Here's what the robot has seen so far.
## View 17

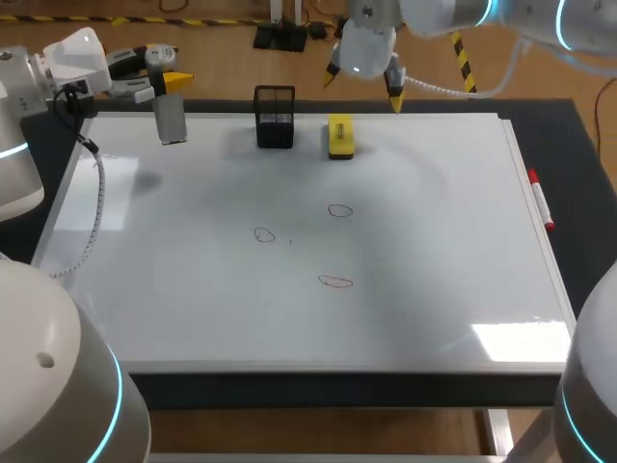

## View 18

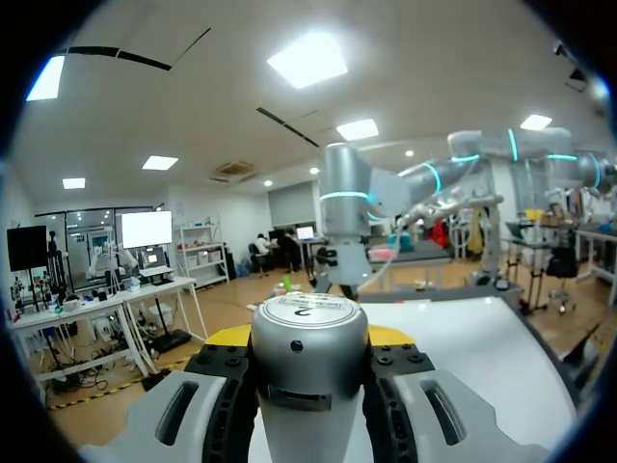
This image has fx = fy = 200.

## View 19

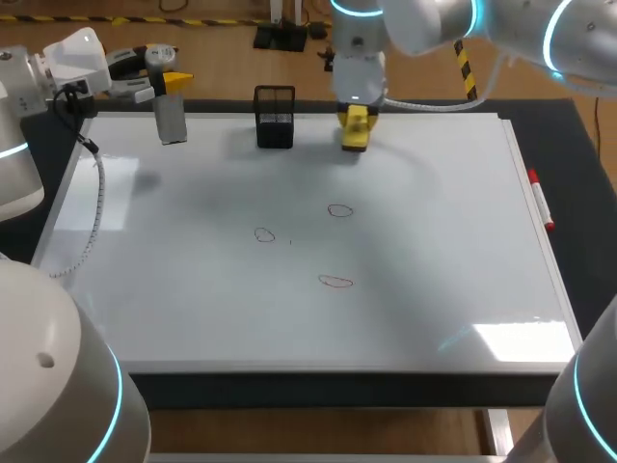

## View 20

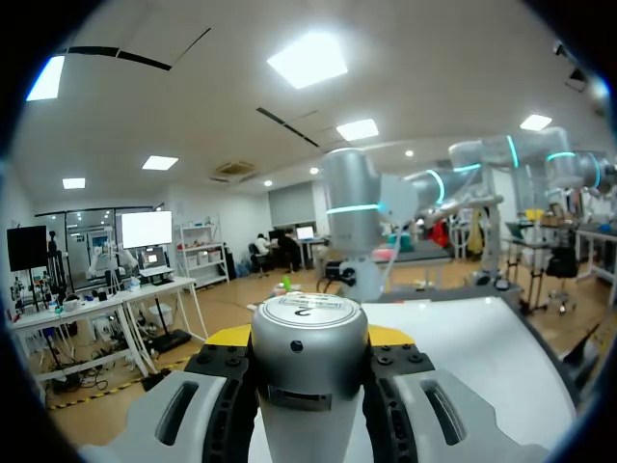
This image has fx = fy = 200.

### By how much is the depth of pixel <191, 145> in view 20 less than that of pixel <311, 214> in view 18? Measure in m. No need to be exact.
3.2 metres

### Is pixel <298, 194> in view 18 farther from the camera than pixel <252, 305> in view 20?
yes

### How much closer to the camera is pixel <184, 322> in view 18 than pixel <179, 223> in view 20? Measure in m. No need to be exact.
2.1 metres

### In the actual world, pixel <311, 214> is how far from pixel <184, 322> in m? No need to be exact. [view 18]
~4.5 metres

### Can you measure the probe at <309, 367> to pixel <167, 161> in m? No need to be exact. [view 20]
~4.0 metres

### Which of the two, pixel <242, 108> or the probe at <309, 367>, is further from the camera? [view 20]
pixel <242, 108>

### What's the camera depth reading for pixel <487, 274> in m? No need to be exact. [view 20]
~1.7 metres

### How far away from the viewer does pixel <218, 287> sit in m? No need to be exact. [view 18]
~4.2 metres

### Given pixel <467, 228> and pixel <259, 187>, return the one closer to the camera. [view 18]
pixel <467, 228>

